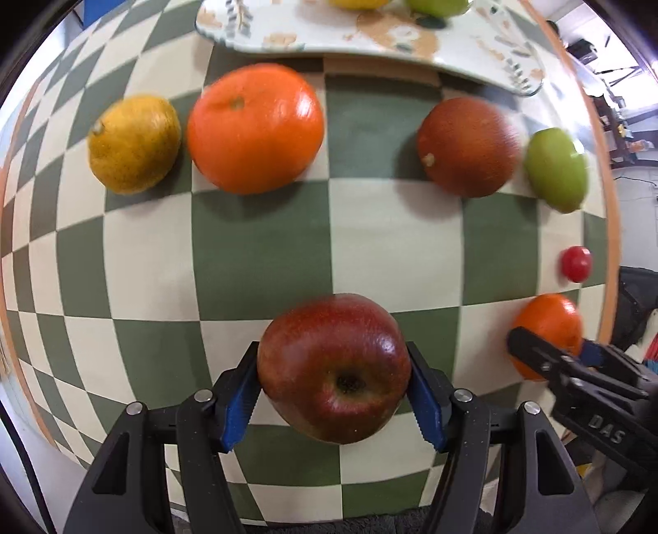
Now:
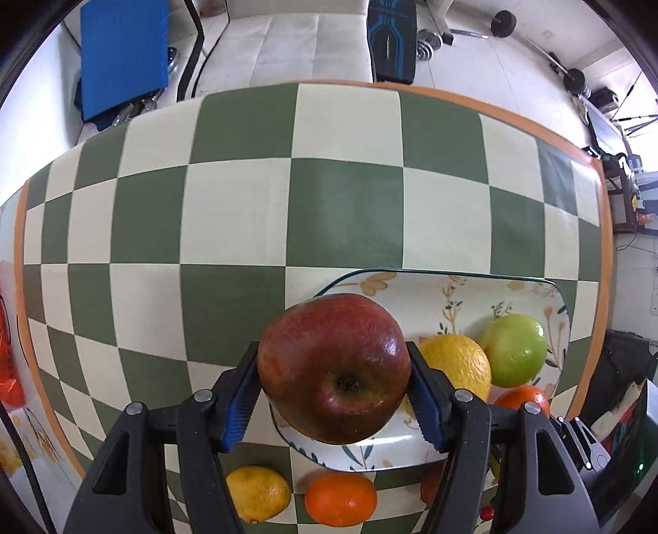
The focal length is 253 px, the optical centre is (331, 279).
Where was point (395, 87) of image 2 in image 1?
out of view
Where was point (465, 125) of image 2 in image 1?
out of view
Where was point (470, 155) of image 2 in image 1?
out of view
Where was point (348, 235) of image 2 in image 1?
out of view
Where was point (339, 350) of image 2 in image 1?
moved
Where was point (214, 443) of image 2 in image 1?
on the gripper
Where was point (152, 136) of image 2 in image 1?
out of view
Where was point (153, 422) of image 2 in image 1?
on the gripper
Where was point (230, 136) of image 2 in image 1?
out of view
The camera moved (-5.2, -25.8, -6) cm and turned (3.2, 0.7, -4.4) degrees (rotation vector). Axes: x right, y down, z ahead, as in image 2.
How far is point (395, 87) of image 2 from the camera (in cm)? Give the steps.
In image 1: out of view, so can't triangulate
Depth by eye: about 16.4 cm
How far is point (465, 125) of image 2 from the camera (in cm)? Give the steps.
In image 1: out of view, so can't triangulate
Depth by eye: about 16.4 cm
